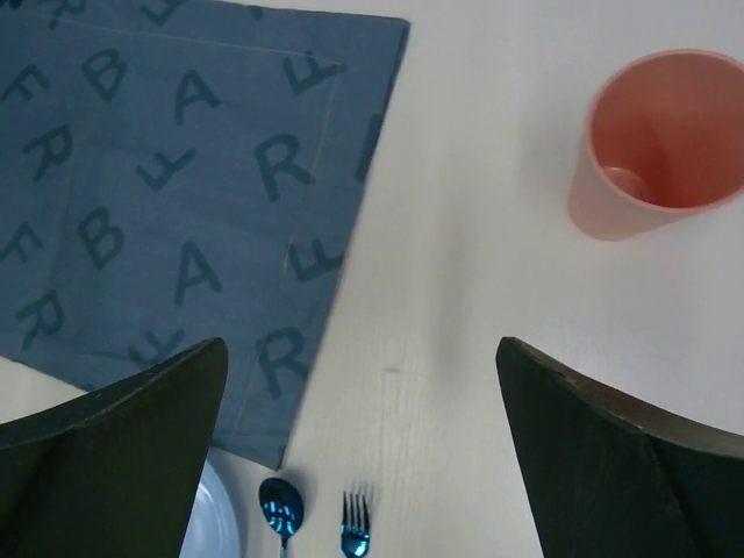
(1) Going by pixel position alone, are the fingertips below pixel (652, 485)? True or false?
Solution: false
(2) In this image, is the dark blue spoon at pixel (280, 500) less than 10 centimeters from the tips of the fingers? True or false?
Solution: false
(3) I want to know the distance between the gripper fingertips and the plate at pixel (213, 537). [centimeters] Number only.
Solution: 32.8
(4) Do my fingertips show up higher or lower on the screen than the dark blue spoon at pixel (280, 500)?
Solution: higher
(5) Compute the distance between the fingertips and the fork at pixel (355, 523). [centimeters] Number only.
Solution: 26.8
